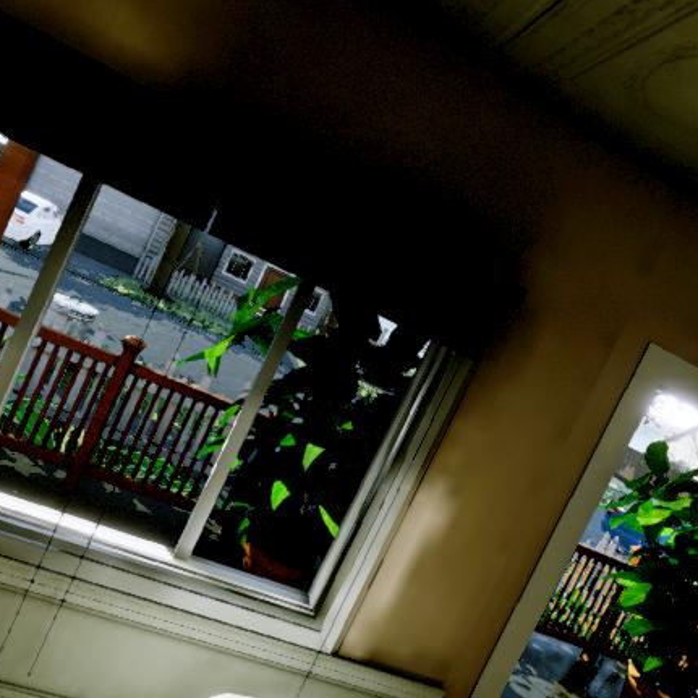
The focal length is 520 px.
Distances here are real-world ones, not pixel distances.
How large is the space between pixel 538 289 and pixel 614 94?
0.64 meters

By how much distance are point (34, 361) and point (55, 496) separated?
866 millimetres

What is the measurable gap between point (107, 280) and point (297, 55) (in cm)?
1635

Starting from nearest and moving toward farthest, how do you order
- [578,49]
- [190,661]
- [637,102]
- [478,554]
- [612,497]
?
[578,49]
[637,102]
[190,661]
[478,554]
[612,497]

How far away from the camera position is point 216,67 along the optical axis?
1523 mm

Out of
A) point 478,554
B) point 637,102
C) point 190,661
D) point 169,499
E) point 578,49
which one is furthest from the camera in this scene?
point 169,499

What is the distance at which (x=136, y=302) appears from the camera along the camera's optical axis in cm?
1550

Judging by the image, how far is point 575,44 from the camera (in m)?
1.44

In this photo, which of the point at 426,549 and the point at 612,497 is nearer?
the point at 426,549

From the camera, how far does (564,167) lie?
1.80 metres

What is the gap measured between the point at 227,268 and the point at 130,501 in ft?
79.1

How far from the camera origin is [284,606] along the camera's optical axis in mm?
1884

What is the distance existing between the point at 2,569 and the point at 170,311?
49.9 feet

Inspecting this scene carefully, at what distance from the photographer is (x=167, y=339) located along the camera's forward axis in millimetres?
12288

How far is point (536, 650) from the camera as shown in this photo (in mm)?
4370

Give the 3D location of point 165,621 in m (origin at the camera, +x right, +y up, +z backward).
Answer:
(-0.62, -0.92, -1.76)

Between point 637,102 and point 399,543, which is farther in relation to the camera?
point 399,543

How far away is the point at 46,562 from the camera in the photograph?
1.66 m

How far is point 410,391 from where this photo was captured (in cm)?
188

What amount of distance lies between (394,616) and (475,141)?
172 cm

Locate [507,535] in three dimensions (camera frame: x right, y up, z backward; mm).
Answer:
(599, -705, -2001)

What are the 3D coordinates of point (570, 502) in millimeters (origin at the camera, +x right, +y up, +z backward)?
(846, -587, -2021)
